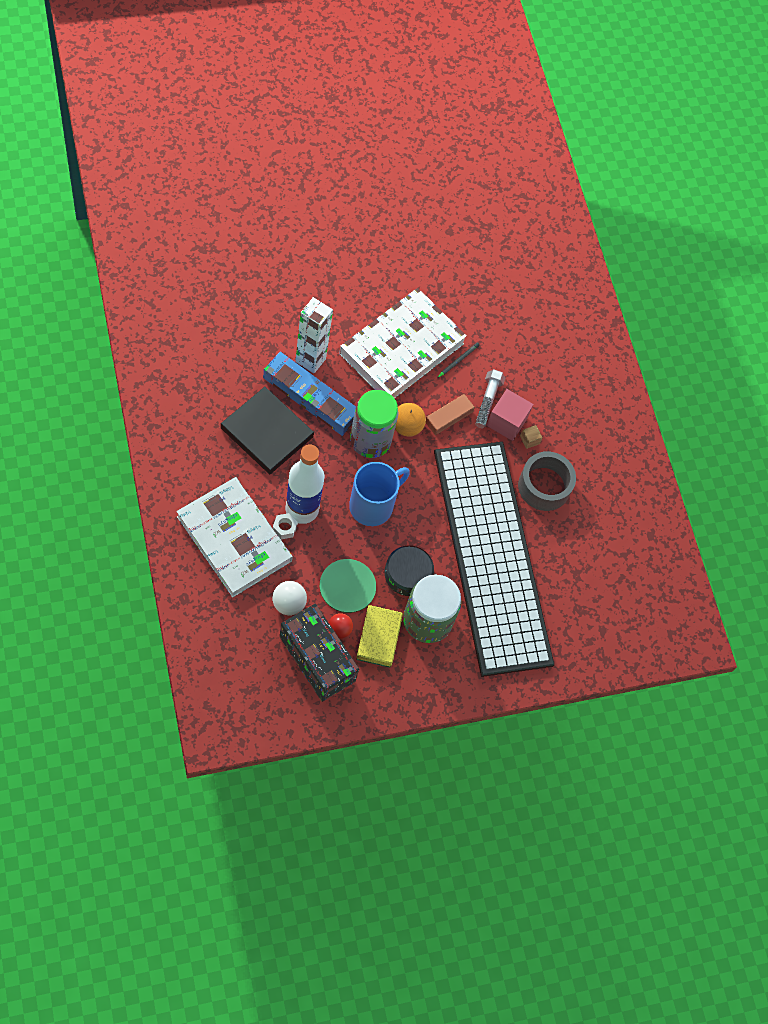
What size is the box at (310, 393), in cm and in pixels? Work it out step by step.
Real size ≈ 19.0 cm
Opposite edges: (269, 363), (351, 423)
Apparent size = √((351 - 269)² + (423 - 363)²) = 102 px
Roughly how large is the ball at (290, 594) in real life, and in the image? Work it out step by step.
Real size ≈ 5.6 cm
Opposite edges: (290, 581), (290, 614)
Apparent size = 614 - 581 = 33 px
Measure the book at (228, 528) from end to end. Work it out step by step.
Real size ≈ 18.6 cm
Opposite edges: (205, 494), (263, 578)
Apparent size = √((263 - 205)² + (578 - 494)²) = 102 px
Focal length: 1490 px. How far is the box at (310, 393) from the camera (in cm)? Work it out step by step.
Distance from the camera = focal length × real size / apparent size = 1490 × 19.0 / 102 = 277.5 cm
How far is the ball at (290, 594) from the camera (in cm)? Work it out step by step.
Distance from the camera = focal length × real size / apparent size = 1490 × 5.6 / 33 = 252.8 cm
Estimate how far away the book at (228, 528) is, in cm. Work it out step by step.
Distance from the camera = focal length × real size / apparent size = 1490 × 18.6 / 102 = 271.7 cm
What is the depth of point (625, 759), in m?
3.38
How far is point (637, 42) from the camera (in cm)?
421.4
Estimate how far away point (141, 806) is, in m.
3.22
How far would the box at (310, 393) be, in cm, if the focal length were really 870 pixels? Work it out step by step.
Distance from the camera = focal length × real size / apparent size = 870 × 19.0 / 102 = 162.1 cm
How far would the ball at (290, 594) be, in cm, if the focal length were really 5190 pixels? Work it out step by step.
Distance from the camera = focal length × real size / apparent size = 5190 × 5.6 / 33 = 880.7 cm
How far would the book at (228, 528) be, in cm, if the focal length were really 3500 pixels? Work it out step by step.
Distance from the camera = focal length × real size / apparent size = 3500 × 18.6 / 102 = 638.2 cm
